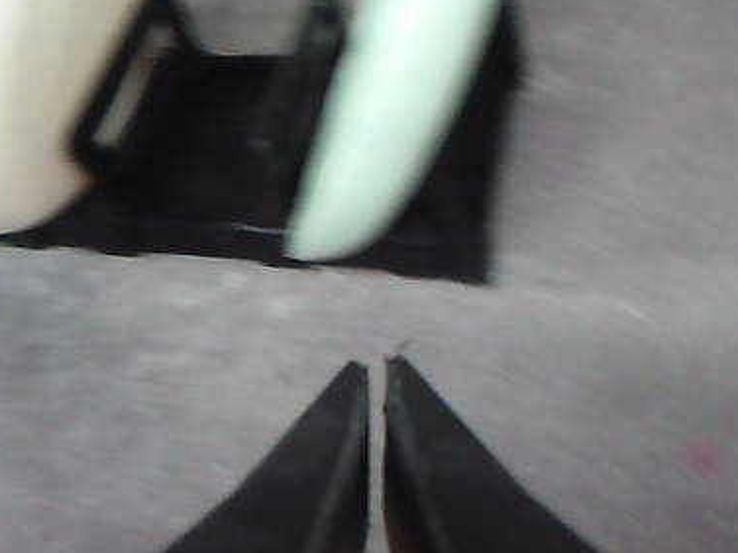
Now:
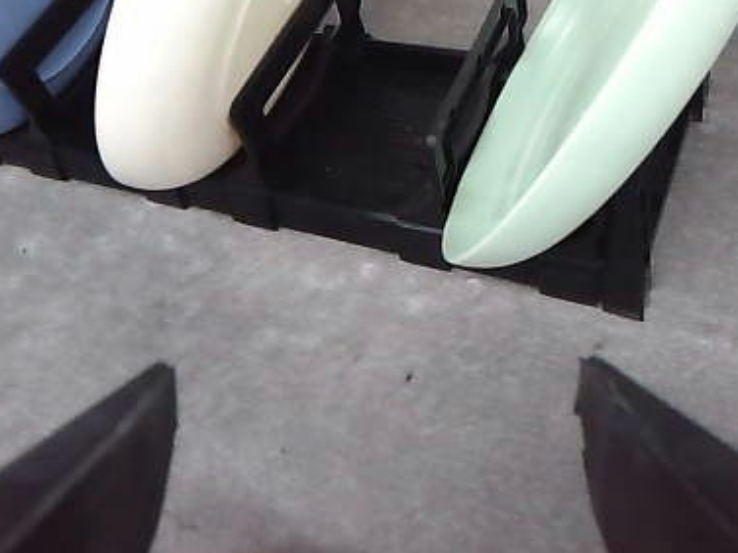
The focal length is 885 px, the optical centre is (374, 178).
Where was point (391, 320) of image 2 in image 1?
[259, 324]
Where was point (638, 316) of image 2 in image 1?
[485, 283]
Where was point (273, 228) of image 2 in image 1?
[134, 254]
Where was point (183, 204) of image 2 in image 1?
[42, 245]
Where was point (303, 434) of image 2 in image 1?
[186, 449]
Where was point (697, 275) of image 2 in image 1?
[534, 234]
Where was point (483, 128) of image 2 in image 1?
[314, 127]
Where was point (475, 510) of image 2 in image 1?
hidden
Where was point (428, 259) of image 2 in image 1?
[288, 260]
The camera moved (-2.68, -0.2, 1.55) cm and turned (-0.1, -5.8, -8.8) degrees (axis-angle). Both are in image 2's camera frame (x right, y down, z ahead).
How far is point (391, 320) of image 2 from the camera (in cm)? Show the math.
Same point in image 1: (259, 324)
Lens distortion: small
Without the rotation = (259, 324) rotated by (0.1, 5.8, 8.8) degrees = (328, 309)
Disparity in x = 328 - 391 = -63 px
Pixels from centre = 328 - 374 = -46 px
Depth = (focal length × move right - pixels from centre × move ahead) / disparity = (885 × (-2.68) - (-46) × 1.55) / (-63) = (-2371.8 - (-71.3)) / (-63) = -2300.5 / (-63) = 36.5 cm
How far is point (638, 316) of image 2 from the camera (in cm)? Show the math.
Same point in image 1: (485, 283)
Lens distortion: small
Without the rotation = (485, 283) rotated by (0.1, 5.8, 8.8) degrees = (559, 306)
Disparity in x = 559 - 638 = -79 px
Pixels from centre = 559 - 374 = 185 px
Depth = (focal length × move right - pixels from centre × move ahead) / disparity = (885 × (-2.68) - 185 × 1.55) / (-79) = (-2371.8 - 286.75) / (-79) = -2658.55 / (-79) = 33.7 cm
